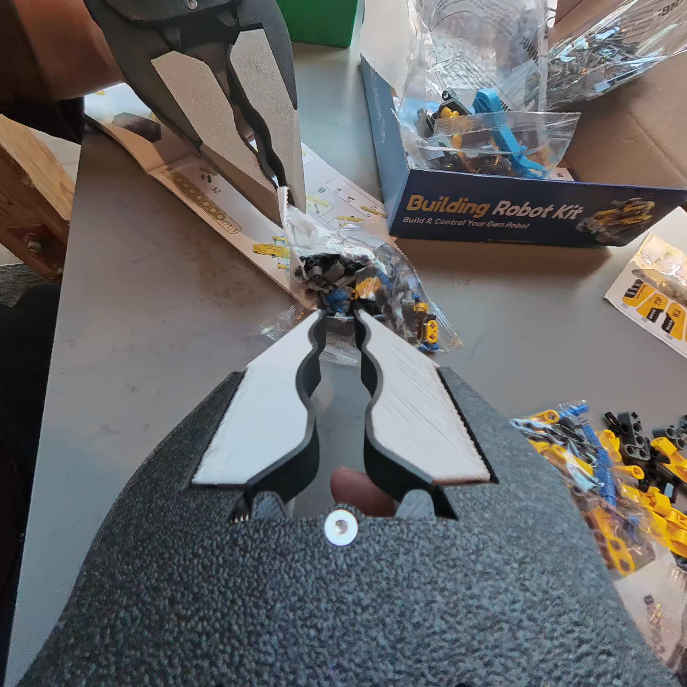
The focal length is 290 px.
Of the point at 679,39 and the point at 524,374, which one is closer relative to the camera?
the point at 524,374

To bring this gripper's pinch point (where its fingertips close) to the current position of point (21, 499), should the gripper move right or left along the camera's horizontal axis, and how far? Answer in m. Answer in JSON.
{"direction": "left", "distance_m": 0.234}

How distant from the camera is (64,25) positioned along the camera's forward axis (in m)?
0.185

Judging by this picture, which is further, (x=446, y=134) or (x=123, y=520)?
(x=446, y=134)

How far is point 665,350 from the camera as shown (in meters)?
0.226

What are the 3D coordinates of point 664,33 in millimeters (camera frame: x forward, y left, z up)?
(234, -261, 252)

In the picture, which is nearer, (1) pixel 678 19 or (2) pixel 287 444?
(2) pixel 287 444

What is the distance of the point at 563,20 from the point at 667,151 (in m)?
0.252

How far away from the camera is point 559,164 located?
0.318 metres

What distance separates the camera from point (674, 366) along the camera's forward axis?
22.0 cm

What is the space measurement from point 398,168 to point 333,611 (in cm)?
24.6

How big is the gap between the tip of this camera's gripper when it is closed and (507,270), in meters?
0.172

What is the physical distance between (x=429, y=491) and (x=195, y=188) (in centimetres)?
27.3

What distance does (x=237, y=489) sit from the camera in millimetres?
62

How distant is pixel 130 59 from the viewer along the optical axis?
0.141 metres

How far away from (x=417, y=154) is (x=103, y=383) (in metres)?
0.250

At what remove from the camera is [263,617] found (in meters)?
0.041

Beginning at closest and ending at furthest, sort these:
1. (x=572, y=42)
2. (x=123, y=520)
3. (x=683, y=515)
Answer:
(x=123, y=520)
(x=683, y=515)
(x=572, y=42)

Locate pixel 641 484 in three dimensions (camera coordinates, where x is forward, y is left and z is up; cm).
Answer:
(17.4, -18.0, -8.5)

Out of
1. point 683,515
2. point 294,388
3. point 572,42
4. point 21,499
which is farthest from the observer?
point 572,42

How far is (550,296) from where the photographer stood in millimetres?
236

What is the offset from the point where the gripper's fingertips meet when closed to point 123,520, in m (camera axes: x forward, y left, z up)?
(-0.097, 0.042, -0.048)

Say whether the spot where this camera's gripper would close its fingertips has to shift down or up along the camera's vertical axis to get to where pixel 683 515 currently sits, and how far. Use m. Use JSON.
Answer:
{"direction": "down", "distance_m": 0.112}

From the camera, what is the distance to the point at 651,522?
0.496 ft

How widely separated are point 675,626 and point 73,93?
0.470 metres

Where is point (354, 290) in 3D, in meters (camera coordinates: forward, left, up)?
(0.163, -0.006, 0.030)

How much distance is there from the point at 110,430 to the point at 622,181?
0.448 m
